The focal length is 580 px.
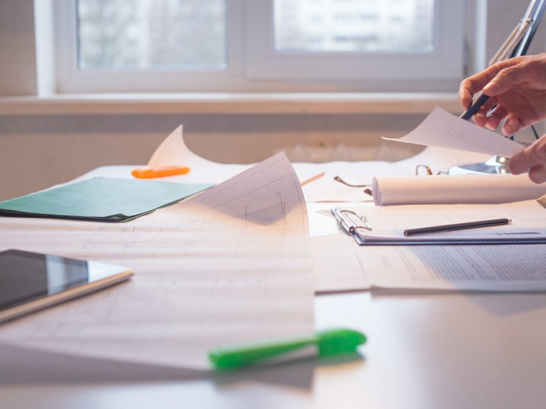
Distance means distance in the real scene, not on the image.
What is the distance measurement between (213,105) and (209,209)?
1134 millimetres

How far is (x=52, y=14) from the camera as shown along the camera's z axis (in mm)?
2181

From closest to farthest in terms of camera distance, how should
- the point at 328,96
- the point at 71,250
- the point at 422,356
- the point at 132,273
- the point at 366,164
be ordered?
the point at 422,356 → the point at 132,273 → the point at 71,250 → the point at 366,164 → the point at 328,96

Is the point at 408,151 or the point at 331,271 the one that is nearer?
the point at 331,271

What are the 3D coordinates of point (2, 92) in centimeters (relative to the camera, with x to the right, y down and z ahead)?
(-95, -39, 207)

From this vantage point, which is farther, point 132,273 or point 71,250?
point 71,250

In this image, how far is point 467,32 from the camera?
2169 mm

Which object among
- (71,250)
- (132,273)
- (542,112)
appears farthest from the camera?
(542,112)

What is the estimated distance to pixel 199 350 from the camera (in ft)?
1.32

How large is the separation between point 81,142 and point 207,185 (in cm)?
115

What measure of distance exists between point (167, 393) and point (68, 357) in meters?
0.09

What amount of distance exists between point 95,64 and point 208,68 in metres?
0.43

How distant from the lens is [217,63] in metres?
2.24

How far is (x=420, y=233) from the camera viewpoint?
729 mm

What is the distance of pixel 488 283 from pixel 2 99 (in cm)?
186

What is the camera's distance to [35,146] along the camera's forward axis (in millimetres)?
2068

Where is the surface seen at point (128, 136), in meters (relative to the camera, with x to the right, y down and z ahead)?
(-0.51, -0.24, 2.05)

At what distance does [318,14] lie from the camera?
85.7 inches

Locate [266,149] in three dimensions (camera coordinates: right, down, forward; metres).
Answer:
(-0.02, -0.20, 2.06)

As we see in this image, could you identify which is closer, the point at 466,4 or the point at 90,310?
the point at 90,310

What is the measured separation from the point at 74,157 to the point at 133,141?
0.71 ft

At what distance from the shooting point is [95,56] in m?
2.25

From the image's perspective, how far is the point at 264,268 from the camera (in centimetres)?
58
